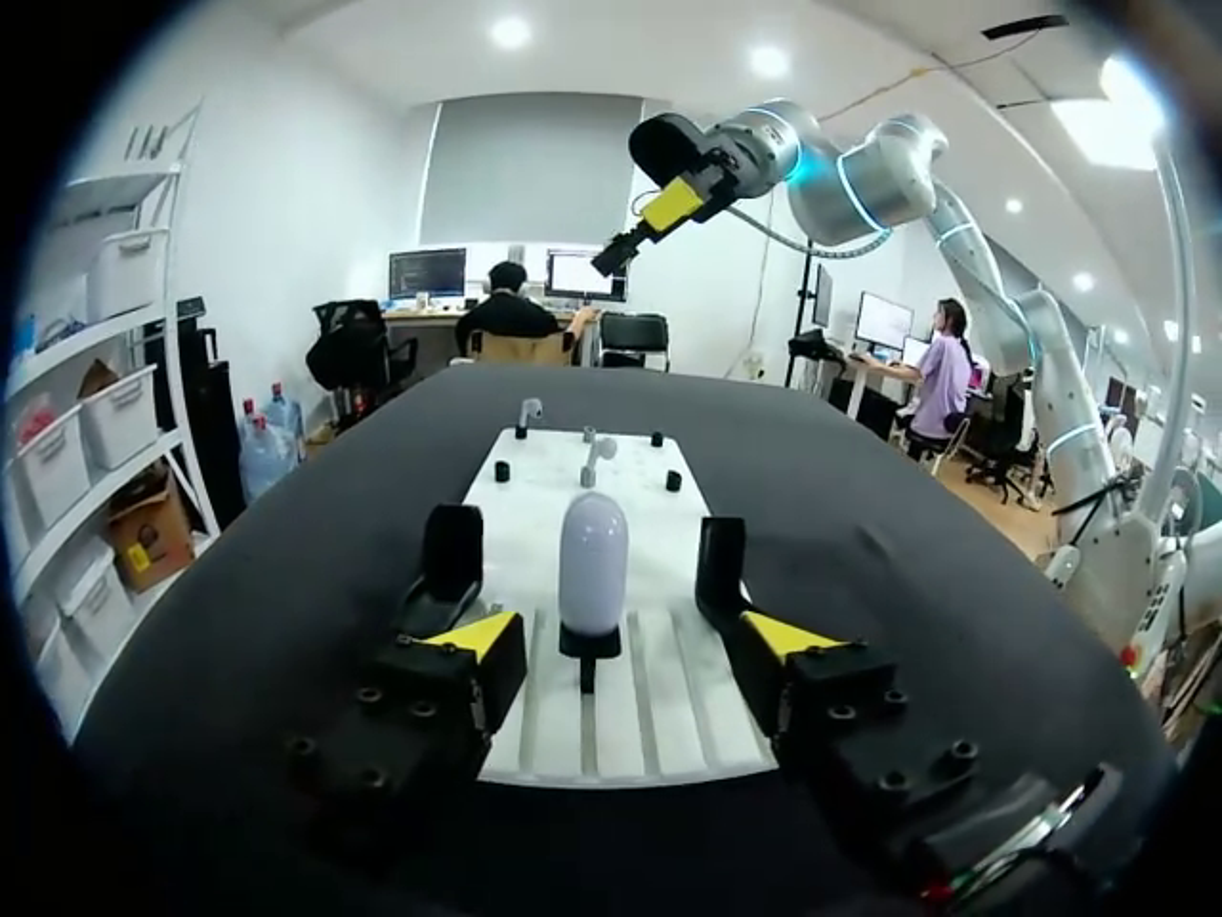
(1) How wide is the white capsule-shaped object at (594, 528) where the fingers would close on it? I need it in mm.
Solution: 21 mm
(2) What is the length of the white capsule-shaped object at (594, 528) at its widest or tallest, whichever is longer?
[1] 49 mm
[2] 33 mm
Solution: [1]
